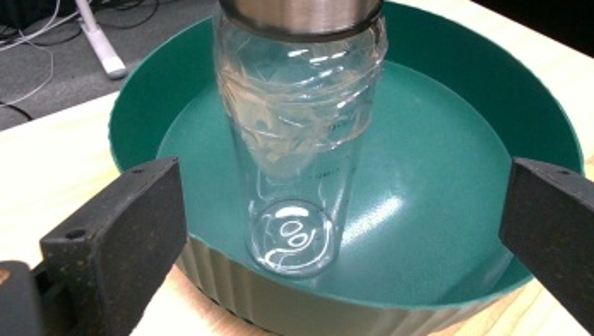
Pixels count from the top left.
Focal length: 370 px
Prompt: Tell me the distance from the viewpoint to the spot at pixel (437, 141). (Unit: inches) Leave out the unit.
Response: 11.5

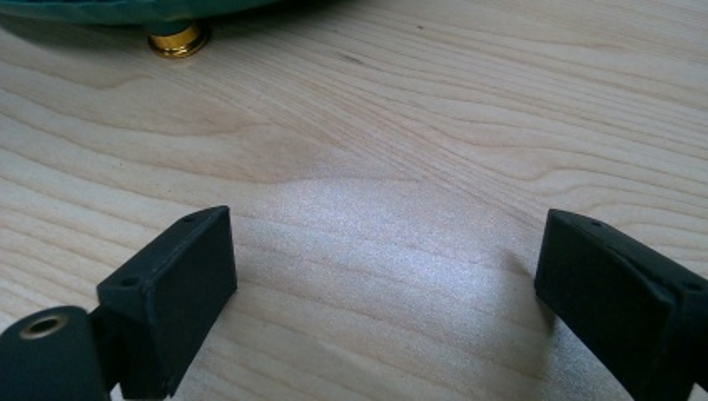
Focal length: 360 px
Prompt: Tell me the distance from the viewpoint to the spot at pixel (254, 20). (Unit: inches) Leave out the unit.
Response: 6.0

